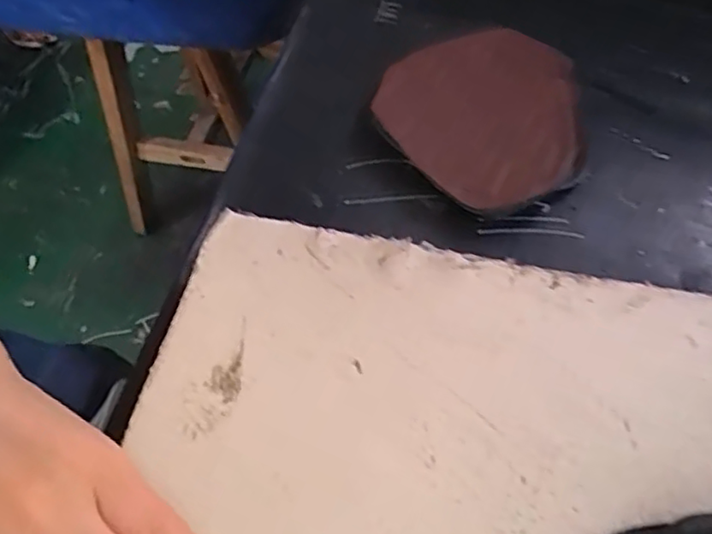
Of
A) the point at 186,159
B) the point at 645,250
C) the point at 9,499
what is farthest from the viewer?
the point at 186,159

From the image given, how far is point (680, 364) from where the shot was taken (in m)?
0.226

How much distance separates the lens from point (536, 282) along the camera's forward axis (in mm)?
243

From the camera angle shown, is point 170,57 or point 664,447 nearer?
point 664,447

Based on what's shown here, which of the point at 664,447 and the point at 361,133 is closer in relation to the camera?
the point at 664,447

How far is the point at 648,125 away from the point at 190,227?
39.18 inches

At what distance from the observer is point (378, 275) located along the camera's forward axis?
24.7 cm

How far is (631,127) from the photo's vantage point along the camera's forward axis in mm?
313

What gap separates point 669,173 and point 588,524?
0.582ft

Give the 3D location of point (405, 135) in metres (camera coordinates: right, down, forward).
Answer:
(0.023, -0.061, 0.290)

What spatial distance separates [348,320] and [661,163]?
0.584ft

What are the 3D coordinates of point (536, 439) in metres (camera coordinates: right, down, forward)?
(0.062, 0.059, 0.213)

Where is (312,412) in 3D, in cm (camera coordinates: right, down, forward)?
(-1.5, 5.1, 22.2)

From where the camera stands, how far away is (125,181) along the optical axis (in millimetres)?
1069

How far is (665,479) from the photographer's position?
0.206 meters

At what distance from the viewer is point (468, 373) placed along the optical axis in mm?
226

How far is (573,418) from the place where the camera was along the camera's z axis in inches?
8.52

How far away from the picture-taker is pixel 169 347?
0.236 metres

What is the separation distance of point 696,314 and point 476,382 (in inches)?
3.57

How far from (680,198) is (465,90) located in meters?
0.113

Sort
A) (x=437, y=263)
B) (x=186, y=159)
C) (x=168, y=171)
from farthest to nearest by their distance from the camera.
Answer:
1. (x=168, y=171)
2. (x=186, y=159)
3. (x=437, y=263)

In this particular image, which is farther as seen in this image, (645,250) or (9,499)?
(645,250)

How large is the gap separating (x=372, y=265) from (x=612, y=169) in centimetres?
13.7
